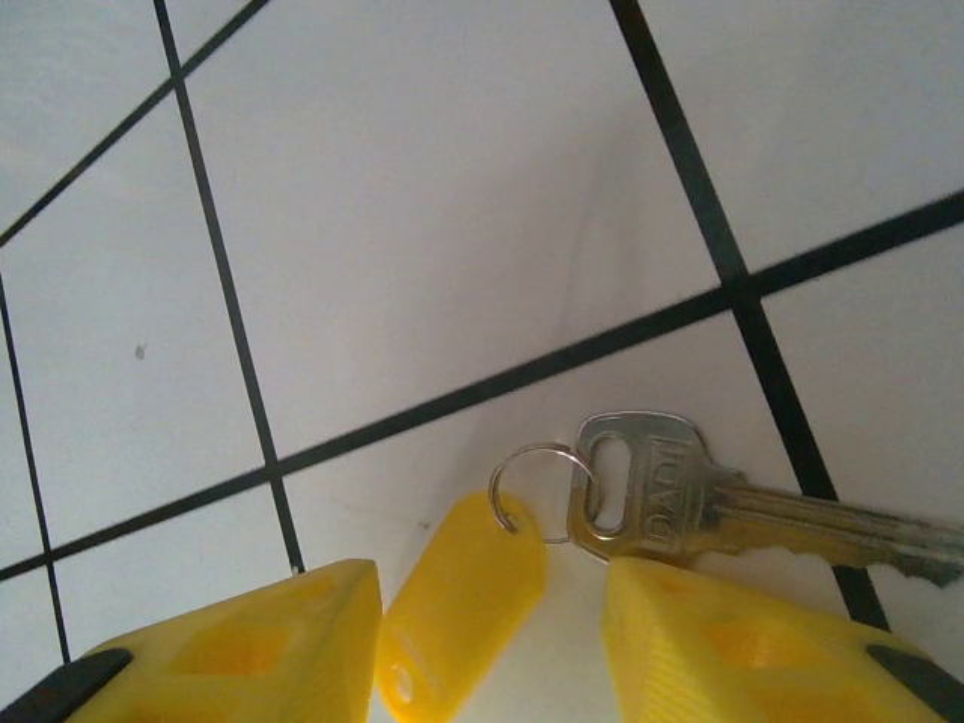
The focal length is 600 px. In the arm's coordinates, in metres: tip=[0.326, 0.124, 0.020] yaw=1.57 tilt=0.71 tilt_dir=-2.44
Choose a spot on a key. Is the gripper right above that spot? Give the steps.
Key: pixel (708, 505)
Spot straight below the gripper: (514, 576)
Offset right in the picture ≈ 0.031 m
Offset up in the picture ≈ 0.013 m
Picture right, in the arm's axes = (cos(yaw), sin(yaw)) = (cos(1.57), sin(1.57)) = (0.001, 1.000)
Picture up, in the arm's axes = (-sin(yaw), cos(yaw)) = (-1.000, 0.001)
Move = offset right × picture right + offset up × picture up = 0.031 × (0.001, 1.000) + 0.013 × (-1.000, 0.001) = (-0.013, 0.031) m
Target = tip + move = (0.326, 0.124) + (-0.013, 0.031) = (0.313, 0.155) m
Distance to move = √((-0.013)² + 0.031²) = 0.034 m
Lined up (within 0.02 m)? 0.034 ≥ 0.02, so no
